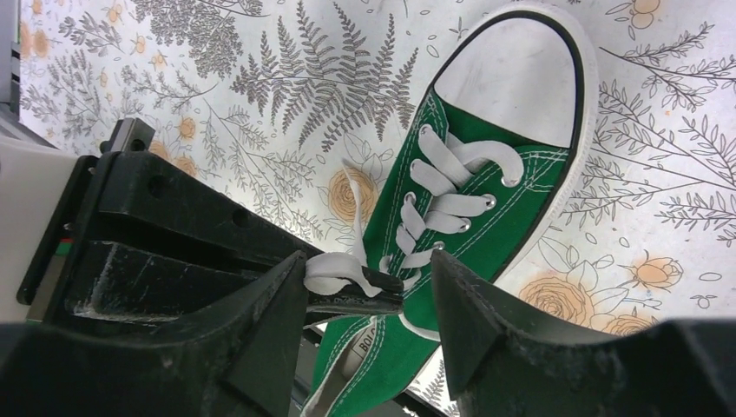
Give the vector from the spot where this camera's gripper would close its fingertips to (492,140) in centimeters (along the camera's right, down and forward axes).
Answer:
(5.9, -5.3, 3.0)

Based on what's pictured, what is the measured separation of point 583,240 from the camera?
20.7cm

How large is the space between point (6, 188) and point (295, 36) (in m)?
0.207

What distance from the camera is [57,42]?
1.310 feet

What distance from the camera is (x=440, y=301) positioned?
0.130 metres

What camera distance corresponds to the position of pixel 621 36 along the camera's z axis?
18.4cm

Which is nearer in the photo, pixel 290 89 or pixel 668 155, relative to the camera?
pixel 668 155

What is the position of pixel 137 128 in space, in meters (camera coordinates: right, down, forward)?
(-0.086, -0.031, 0.137)

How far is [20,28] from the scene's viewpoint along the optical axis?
42.9 cm

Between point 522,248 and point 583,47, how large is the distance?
10.0 centimetres

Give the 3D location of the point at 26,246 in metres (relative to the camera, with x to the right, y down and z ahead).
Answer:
(-0.102, 0.010, 0.110)

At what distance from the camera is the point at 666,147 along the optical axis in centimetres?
18.4

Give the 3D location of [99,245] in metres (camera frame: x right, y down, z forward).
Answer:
(-0.080, 0.010, 0.110)

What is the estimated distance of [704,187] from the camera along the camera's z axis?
0.180 metres

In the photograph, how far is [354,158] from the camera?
0.262 metres

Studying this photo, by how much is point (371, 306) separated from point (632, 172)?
151 millimetres

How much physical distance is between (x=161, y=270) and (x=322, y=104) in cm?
17.8

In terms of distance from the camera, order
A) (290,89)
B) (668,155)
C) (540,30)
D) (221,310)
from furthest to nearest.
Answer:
(290,89), (668,155), (540,30), (221,310)

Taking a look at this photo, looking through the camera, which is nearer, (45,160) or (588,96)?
(45,160)

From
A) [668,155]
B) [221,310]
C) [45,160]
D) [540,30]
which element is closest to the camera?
[221,310]

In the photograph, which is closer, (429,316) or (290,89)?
(429,316)

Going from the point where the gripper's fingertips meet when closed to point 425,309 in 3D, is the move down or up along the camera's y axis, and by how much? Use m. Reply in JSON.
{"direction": "down", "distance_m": 0.034}

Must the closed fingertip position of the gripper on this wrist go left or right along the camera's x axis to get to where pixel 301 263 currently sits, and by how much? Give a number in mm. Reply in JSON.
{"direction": "left", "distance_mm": 24}

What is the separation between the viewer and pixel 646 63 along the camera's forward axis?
182mm

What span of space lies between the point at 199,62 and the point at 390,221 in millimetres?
230

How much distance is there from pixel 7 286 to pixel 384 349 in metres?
0.171

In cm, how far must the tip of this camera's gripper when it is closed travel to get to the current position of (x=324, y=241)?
14.1
